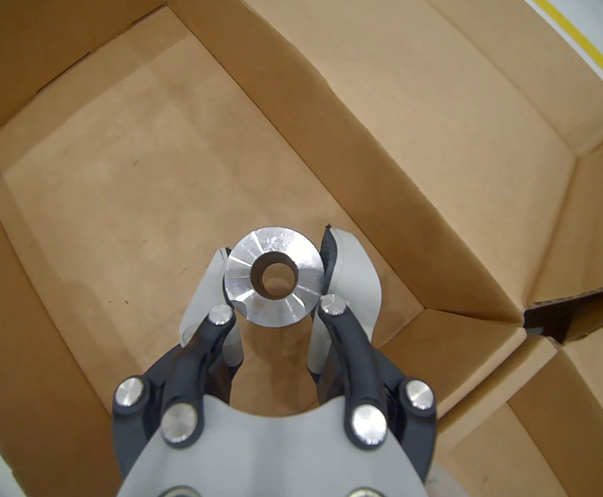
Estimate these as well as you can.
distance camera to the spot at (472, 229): 10.5 centimetres
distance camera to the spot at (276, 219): 16.8 centimetres
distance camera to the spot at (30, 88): 16.7 centimetres
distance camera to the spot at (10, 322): 12.5 centimetres
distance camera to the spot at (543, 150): 17.2 centimetres
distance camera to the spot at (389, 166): 11.0 centimetres
